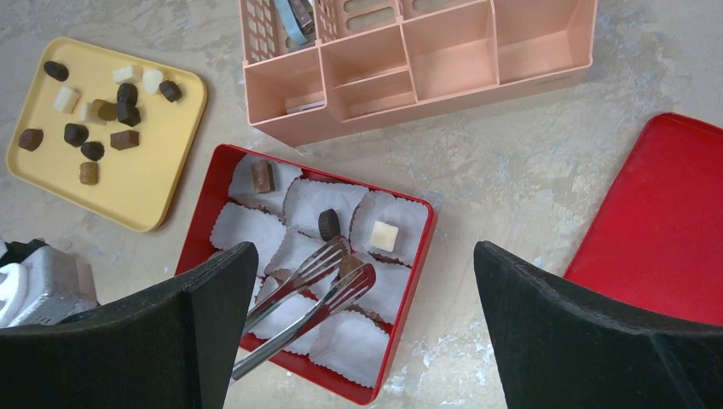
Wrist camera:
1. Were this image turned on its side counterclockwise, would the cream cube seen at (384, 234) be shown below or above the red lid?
below
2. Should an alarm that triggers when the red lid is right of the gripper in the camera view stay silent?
no
